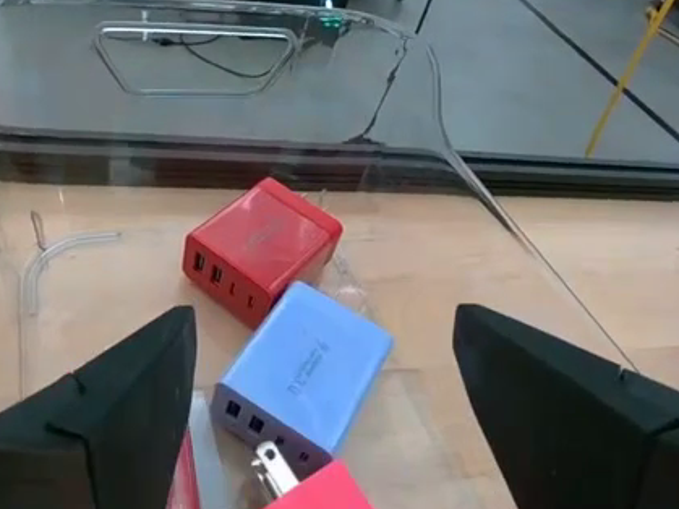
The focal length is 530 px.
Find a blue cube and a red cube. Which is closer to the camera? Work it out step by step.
Blue cube: pixel (303, 362), depth: about 18.7 cm
Red cube: pixel (263, 242), depth: about 22.6 cm
Depths: 18.7 < 22.6
Closer to the camera: blue cube
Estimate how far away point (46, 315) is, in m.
0.214
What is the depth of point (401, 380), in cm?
22.5
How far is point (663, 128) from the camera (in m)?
2.429
